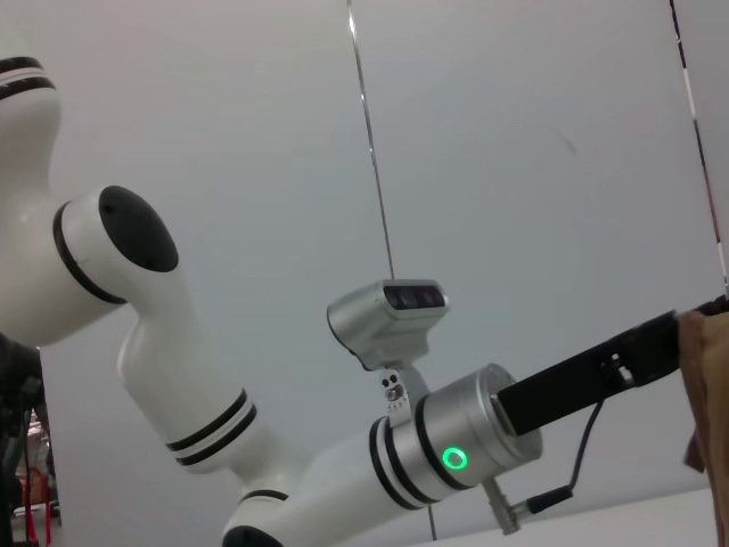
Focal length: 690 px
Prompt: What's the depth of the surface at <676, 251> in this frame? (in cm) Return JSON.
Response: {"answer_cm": 83.8}

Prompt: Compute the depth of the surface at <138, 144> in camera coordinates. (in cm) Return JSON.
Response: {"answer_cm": 77.5}

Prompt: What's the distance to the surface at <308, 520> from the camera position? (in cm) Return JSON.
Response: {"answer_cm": 42.9}

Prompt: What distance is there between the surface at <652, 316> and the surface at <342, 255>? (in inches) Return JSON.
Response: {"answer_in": 14.9}

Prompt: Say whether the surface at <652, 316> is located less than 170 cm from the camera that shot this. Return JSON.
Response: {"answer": true}

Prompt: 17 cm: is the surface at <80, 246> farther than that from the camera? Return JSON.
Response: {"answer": true}

